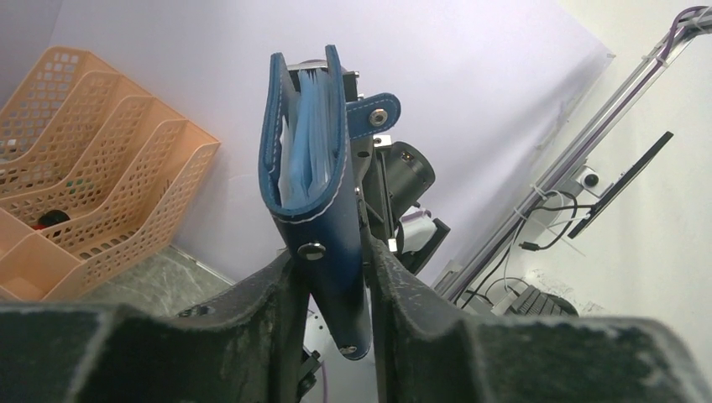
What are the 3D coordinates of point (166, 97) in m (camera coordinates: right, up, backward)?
(-0.399, 0.225, -0.763)

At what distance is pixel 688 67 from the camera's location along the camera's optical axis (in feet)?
2.632

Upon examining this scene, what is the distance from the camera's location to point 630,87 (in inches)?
26.74

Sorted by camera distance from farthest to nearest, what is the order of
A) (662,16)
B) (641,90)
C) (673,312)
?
1. (673,312)
2. (662,16)
3. (641,90)

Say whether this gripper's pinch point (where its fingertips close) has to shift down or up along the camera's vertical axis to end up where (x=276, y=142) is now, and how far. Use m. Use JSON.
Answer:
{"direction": "up", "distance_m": 0.034}

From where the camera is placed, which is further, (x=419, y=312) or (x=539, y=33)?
(x=539, y=33)

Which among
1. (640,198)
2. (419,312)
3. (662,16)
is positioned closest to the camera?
(419,312)

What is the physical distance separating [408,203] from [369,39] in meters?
0.498

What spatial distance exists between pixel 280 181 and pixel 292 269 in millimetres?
29

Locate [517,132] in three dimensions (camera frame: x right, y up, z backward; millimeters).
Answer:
(346, 152, -768)

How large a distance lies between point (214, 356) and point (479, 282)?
838 millimetres

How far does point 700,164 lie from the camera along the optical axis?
882 mm

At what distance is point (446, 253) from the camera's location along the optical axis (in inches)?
33.60

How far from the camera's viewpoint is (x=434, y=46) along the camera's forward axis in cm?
71.6

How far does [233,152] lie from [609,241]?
991 millimetres

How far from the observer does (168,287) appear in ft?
2.302

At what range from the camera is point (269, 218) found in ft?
2.709

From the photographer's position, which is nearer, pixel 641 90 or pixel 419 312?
pixel 419 312

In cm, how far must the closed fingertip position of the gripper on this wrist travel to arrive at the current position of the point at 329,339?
45.8

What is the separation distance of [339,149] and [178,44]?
2.581ft

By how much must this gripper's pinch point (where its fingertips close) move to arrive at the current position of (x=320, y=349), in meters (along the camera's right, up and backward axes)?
(-0.047, -0.205, -0.402)

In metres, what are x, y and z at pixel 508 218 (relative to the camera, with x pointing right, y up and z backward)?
(0.324, -0.031, -0.764)

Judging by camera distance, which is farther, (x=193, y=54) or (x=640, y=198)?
(x=640, y=198)

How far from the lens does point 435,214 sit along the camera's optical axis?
0.821 meters

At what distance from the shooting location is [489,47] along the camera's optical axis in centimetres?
71.5

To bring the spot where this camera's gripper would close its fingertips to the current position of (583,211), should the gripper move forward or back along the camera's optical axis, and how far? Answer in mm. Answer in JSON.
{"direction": "forward", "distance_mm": 458}

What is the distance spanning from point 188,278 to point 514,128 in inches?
29.68
